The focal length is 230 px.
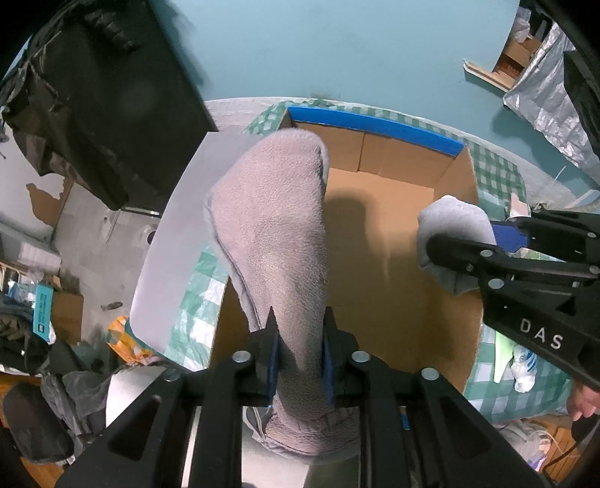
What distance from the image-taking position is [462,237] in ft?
0.368

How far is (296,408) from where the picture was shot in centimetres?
9.2

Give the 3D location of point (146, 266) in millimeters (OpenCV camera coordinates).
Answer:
(-244, 22, 312)

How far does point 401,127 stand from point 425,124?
2.291ft

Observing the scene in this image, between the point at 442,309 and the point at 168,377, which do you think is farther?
the point at 442,309

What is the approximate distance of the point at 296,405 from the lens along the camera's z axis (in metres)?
0.091

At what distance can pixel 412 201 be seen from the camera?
0.304 metres

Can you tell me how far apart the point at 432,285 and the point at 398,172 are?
167 mm

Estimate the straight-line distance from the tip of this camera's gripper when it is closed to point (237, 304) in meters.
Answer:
0.098

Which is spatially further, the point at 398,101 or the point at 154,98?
the point at 398,101

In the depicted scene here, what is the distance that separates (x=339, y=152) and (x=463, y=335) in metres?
0.272

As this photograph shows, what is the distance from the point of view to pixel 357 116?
0.738 ft

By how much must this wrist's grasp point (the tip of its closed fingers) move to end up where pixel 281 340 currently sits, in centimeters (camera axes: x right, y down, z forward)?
(-0.7, 0.2, -3.9)

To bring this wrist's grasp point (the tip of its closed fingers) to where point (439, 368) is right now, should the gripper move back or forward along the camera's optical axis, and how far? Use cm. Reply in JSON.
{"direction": "forward", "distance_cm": 6.0}

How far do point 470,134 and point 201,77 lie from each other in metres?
1.135

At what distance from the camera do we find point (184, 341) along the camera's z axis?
27.6 cm

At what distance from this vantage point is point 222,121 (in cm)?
95.7

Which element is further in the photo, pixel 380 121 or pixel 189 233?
pixel 189 233

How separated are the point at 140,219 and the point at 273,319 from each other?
4.838 ft

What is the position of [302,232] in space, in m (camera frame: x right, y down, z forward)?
(0.002, -0.009, 0.102)

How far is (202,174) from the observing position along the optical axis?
1.152 ft

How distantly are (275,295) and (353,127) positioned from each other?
0.236m

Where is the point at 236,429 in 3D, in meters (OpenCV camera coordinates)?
(-0.016, 0.046, 0.046)

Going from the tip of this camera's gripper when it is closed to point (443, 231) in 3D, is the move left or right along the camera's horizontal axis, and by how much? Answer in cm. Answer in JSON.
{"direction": "right", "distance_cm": 8.9}

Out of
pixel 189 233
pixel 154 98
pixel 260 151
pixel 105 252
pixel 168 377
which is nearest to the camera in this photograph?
pixel 168 377

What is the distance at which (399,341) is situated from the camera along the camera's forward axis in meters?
0.254

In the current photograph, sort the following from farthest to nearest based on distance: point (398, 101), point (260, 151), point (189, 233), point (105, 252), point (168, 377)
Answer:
point (105, 252) > point (398, 101) > point (189, 233) > point (260, 151) > point (168, 377)
